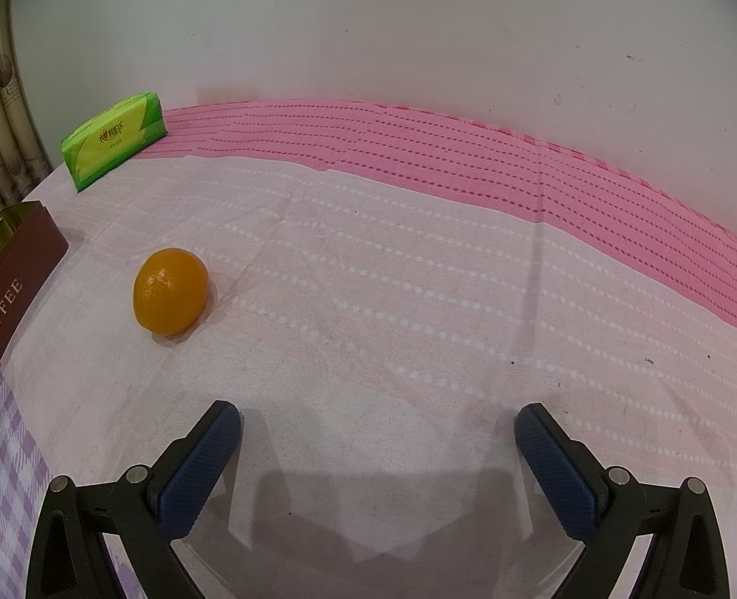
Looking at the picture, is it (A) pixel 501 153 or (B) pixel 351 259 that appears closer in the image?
(B) pixel 351 259

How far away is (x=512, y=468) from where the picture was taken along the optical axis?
9.7cm

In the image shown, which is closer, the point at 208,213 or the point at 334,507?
the point at 334,507

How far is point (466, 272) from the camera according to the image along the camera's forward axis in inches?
6.10

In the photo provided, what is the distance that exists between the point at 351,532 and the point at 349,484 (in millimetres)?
17

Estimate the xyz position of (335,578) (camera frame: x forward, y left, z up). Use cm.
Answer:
(7.6, 1.1, -8.9)

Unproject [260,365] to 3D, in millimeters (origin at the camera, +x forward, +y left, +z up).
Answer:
(126, 44, -26)

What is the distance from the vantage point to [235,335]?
0.134m

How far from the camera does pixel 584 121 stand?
8.97 inches

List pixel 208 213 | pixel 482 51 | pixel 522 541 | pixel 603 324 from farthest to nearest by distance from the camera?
pixel 482 51 → pixel 208 213 → pixel 603 324 → pixel 522 541

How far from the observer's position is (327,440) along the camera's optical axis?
107mm

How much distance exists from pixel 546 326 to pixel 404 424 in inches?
3.13

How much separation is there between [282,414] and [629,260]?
21.9cm

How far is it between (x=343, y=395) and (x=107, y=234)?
222mm

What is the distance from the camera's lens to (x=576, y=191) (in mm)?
207

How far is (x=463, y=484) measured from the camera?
0.313 ft

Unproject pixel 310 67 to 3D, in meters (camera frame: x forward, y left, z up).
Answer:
(0.294, 0.066, 0.259)

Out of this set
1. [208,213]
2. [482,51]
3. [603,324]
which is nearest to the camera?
[603,324]

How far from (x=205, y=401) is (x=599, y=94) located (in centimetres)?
37.2

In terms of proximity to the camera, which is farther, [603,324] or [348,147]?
[348,147]

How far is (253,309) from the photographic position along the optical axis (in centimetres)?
14.3

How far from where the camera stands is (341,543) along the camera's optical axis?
8.4cm

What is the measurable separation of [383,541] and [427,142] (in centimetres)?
26.5
